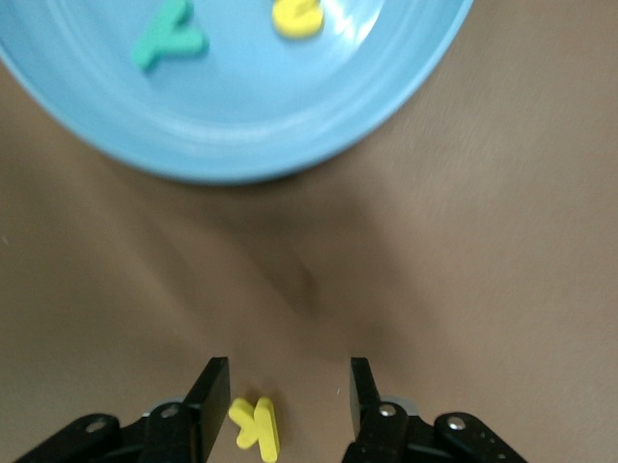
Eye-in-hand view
To line up with the blue plate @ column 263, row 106, the gripper must shift left.
Seen from the wrist camera, the blue plate sits off the gripper axis vertically, at 11.7 centimetres up.
In this image, the depth of the blue plate is roughly 15.7 centimetres.
